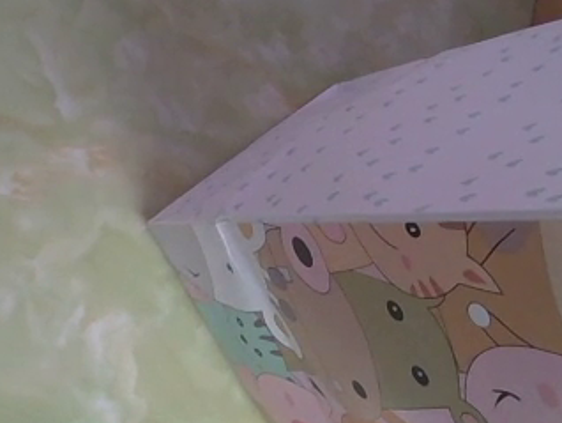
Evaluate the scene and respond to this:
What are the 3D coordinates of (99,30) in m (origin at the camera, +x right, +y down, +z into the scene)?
(-0.068, -0.067, 0.259)

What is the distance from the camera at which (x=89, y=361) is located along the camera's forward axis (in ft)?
0.833

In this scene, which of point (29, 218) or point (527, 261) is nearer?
point (527, 261)

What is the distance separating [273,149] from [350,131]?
0.043m

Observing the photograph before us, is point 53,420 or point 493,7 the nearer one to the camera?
point 53,420

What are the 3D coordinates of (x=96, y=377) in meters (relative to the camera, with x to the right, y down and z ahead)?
(-0.069, 0.062, 0.255)

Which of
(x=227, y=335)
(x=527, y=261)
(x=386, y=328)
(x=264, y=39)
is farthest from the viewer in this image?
(x=264, y=39)

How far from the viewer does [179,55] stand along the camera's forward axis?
0.276 m

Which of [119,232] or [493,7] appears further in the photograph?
[493,7]

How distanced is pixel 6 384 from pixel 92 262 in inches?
2.07

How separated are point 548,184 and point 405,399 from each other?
0.273 feet

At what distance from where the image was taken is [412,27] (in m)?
0.340

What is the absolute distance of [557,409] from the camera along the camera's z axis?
0.144 metres

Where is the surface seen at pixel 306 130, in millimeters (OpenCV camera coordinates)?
(9, -29, 255)

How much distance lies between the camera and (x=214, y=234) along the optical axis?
22.5cm

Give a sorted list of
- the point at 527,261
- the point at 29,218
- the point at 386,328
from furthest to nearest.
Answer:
1. the point at 29,218
2. the point at 386,328
3. the point at 527,261

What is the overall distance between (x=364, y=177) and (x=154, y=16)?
133 mm

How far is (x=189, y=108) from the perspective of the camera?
0.912ft

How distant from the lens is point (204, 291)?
0.259 m

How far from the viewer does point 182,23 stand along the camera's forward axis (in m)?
0.277

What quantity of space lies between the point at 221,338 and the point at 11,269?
8.5 centimetres

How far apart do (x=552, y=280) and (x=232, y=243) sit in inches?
4.37

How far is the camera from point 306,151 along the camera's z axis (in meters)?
0.232
